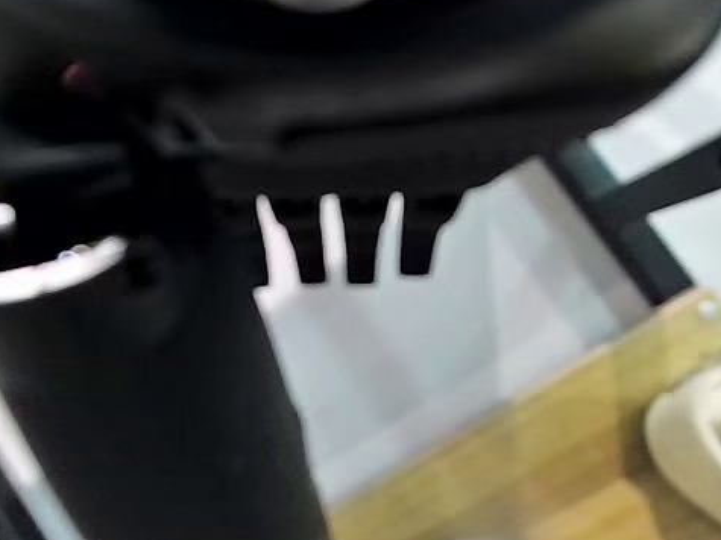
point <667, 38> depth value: 0.047 m
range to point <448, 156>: 0.062 m
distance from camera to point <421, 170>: 0.065 m
